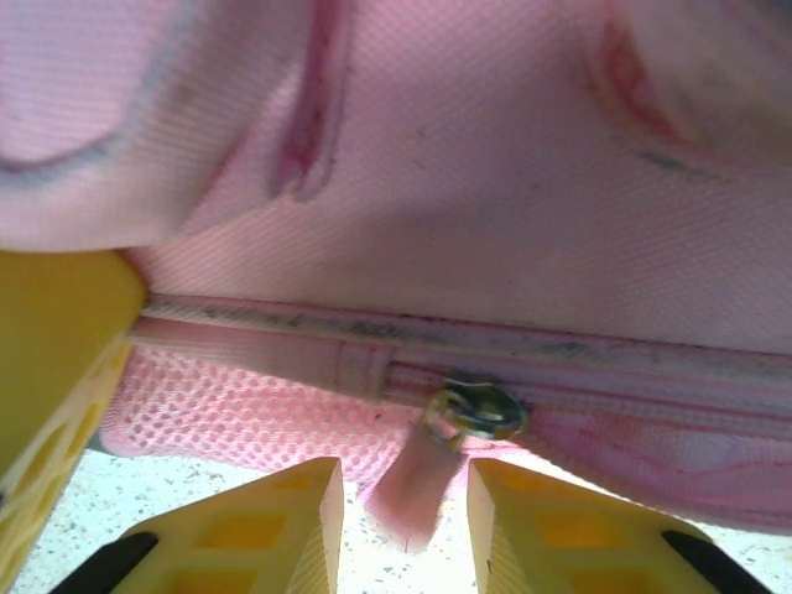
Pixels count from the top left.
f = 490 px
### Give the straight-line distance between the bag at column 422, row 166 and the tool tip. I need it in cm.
6.0

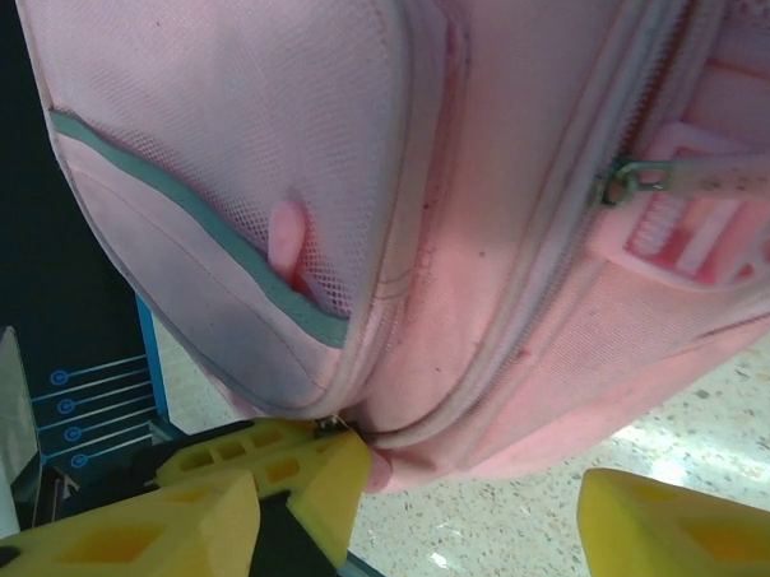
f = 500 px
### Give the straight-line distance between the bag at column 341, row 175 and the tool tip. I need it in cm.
7.1

